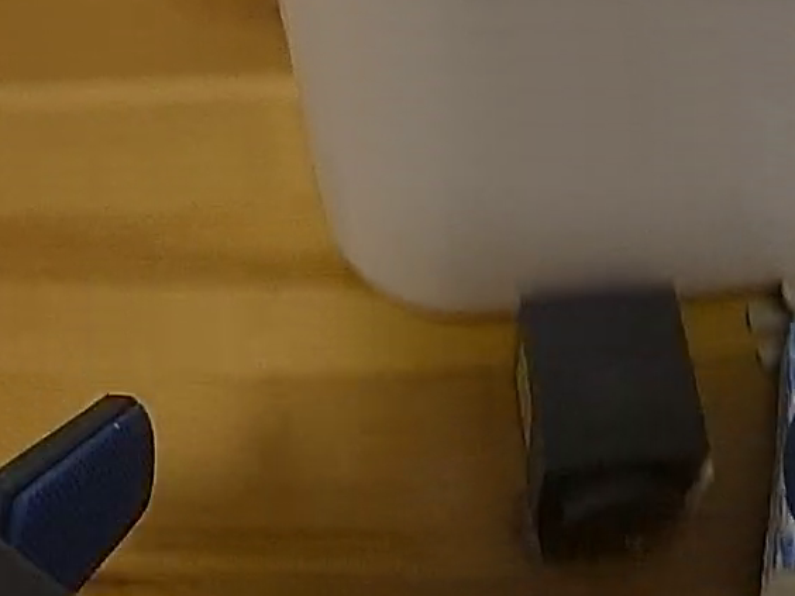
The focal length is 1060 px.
From the camera's viewpoint, would 'go left of the wooden worktop at (21,144)' be a good hint for finding the dark rectangular block at (609,433)?
a) no
b) yes
=> a) no
Sweeping your gaze up the frame from its lower edge, which would you notice first, the dark rectangular block at (609,433) or the wooden worktop at (21,144)?
a) the wooden worktop
b) the dark rectangular block
=> b) the dark rectangular block
A box must be placed so both the dark rectangular block at (609,433) and the wooden worktop at (21,144) are to its left in the image. Which one should it sit just beside, the wooden worktop at (21,144) or the dark rectangular block at (609,433)?
a) the dark rectangular block
b) the wooden worktop
=> a) the dark rectangular block
Sliding the empty beige plastic bin at (754,88) straight sideways out of the frame, which way is the longer trip, right or left?
a) left
b) right
=> a) left
